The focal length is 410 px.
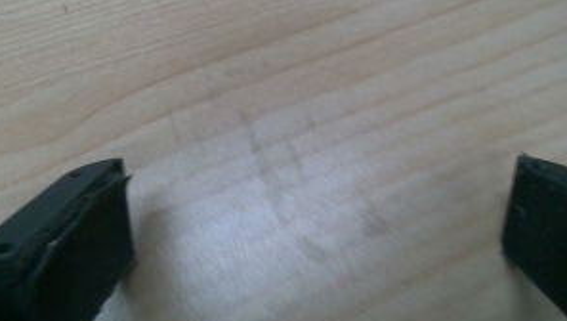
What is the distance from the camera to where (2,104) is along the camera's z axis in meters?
0.113

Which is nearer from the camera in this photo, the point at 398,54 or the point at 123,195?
the point at 123,195

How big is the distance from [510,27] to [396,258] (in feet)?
0.257

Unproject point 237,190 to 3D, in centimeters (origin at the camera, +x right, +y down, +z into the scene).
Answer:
(-1.2, 0.7, 10.4)

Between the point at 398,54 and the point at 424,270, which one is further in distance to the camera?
the point at 398,54

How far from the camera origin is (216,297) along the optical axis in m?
0.095

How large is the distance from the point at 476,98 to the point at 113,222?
97mm

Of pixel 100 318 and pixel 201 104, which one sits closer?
pixel 100 318

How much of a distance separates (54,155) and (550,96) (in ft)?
0.443

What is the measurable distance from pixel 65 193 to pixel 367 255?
0.066 meters

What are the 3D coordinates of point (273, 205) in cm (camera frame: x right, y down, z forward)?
(-0.2, 1.1, 10.3)

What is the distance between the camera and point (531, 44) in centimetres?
12.0

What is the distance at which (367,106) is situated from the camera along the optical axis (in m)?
0.113

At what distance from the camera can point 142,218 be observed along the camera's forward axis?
0.101 metres

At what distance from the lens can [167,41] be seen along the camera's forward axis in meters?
0.121

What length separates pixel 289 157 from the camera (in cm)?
10.7

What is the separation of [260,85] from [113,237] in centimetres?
5.8

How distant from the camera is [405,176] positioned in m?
0.105

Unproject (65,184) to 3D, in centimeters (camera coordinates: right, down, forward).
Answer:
(-4.0, 0.4, 7.4)

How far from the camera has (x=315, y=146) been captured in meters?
0.109

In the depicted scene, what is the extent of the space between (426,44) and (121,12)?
9.3 cm
